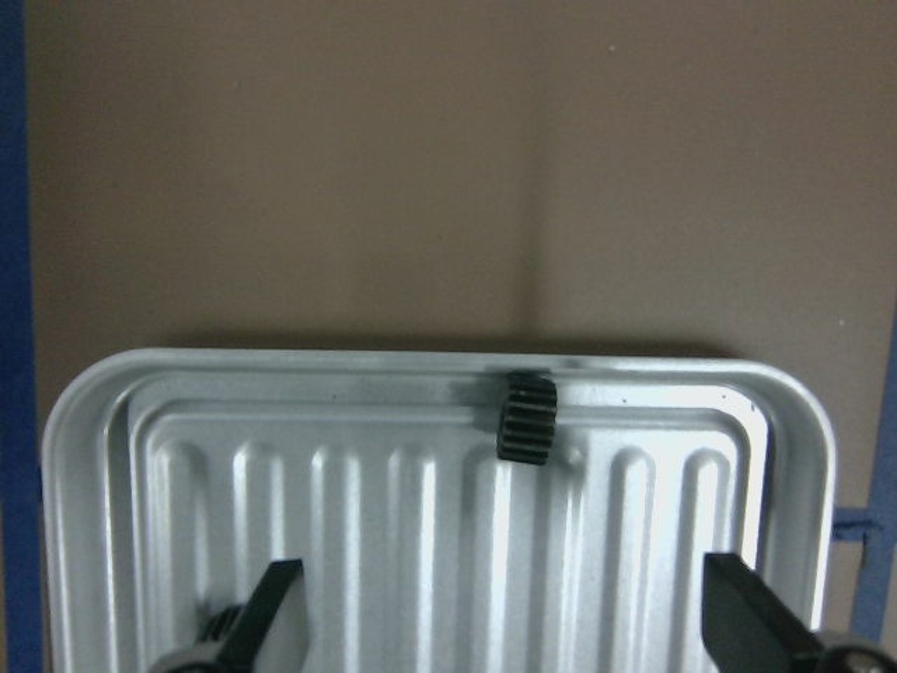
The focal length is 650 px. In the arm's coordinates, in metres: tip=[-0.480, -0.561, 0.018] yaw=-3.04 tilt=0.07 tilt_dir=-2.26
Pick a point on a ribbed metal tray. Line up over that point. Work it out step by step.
Ribbed metal tray: at (198, 466)
Where the gripper would land: (491, 543)
Gap right in the picture ≈ -0.077 m
Gap up in the picture ≈ 0.025 m
Picture right, in the arm's axes = (cos(yaw), sin(yaw)) = (cos(-3.04), sin(-3.04)) = (-0.995, -0.101)
Picture up, in the arm's axes = (-sin(yaw), cos(yaw)) = (0.101, -0.995)
Move = gap right * picture right + gap up * picture up = -0.077 * (-0.995, -0.101) + 0.025 * (0.101, -0.995) = (0.079, -0.017) m
Target = tip + move = (-0.480, -0.561) + (0.079, -0.017) = (-0.401, -0.578) m
Length of the move = sqrt(0.079^2 + (-0.017)^2) = 0.081 m
Lined up before the move (within 0.02 m)? 0.081 >= 0.02, so no
